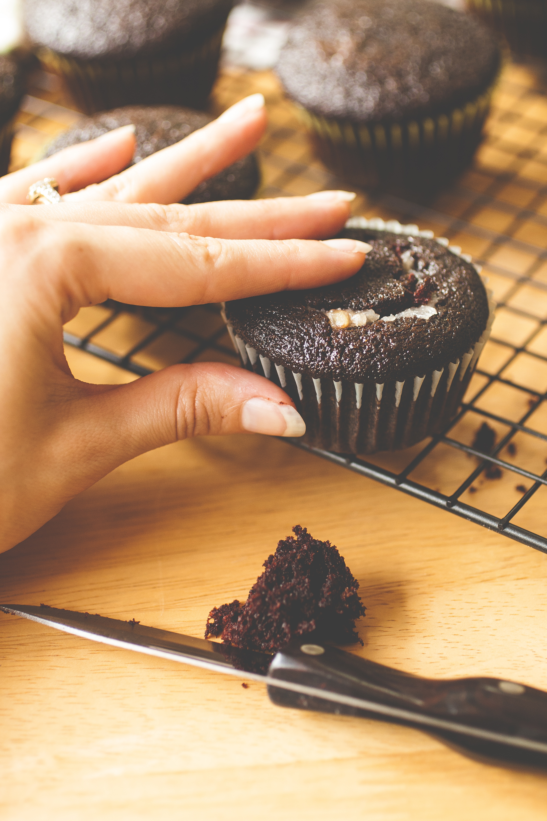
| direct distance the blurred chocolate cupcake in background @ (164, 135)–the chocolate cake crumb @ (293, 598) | 0.169 m |
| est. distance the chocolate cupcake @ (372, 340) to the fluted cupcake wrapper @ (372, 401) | 0.017 m |
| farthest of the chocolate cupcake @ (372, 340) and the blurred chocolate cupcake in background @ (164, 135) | the blurred chocolate cupcake in background |
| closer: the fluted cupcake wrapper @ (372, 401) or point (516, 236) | the fluted cupcake wrapper @ (372, 401) |
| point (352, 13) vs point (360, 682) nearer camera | point (360, 682) |
